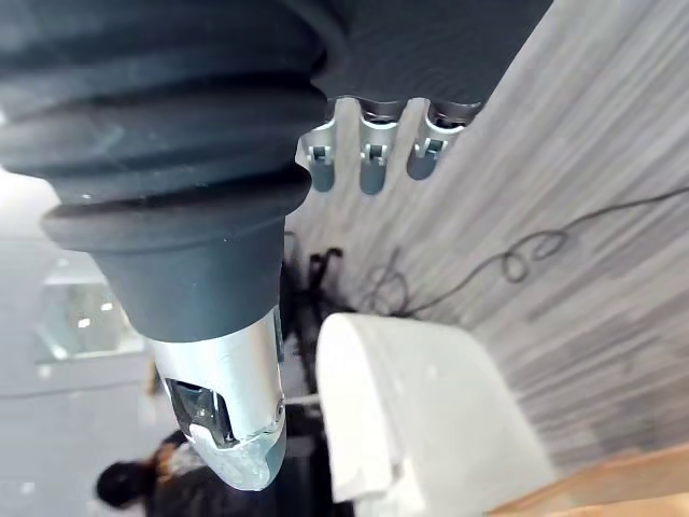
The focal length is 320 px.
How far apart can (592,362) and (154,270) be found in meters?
0.822

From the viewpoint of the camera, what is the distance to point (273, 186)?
0.063 metres

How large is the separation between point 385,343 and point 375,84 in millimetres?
737

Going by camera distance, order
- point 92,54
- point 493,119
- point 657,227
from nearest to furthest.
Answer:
1. point 92,54
2. point 657,227
3. point 493,119

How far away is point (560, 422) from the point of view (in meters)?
0.705

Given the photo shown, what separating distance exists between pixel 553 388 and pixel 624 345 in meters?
0.180

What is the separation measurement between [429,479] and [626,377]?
0.410 meters

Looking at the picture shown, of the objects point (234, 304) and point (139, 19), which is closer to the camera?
point (139, 19)

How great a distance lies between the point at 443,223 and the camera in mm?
1035

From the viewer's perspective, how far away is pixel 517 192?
0.787 metres

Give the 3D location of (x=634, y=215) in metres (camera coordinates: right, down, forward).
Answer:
(0.532, -0.097, 0.580)

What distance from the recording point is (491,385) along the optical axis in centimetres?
82.0

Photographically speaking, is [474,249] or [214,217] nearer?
[214,217]

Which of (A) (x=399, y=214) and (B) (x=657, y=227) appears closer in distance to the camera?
(B) (x=657, y=227)

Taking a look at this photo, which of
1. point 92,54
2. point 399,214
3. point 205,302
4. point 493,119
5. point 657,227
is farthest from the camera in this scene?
point 399,214

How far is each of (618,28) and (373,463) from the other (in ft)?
3.115

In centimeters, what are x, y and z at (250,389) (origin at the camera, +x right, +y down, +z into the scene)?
(-2.8, 3.9, 10.5)

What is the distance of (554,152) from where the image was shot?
0.703 meters

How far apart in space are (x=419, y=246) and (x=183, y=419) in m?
1.104

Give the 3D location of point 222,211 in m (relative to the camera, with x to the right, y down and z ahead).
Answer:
(-0.020, -0.010, 0.057)

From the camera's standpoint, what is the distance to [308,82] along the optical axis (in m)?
0.060

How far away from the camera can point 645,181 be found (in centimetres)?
56.3

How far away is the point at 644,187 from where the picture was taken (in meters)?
0.565
